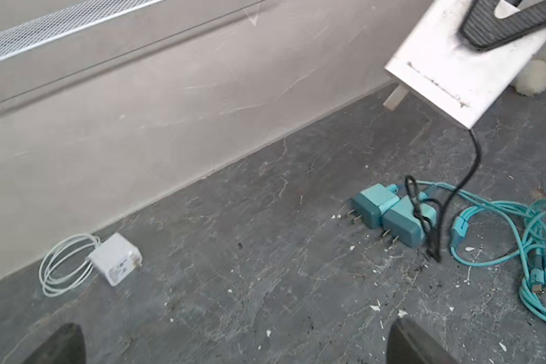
TCP vertical move in camera frame for the plug at (445, 76): up
TCP to the plug at (445, 76) along tool axis: 12 cm
the plug at (445, 76) lateral displacement: 11 cm right
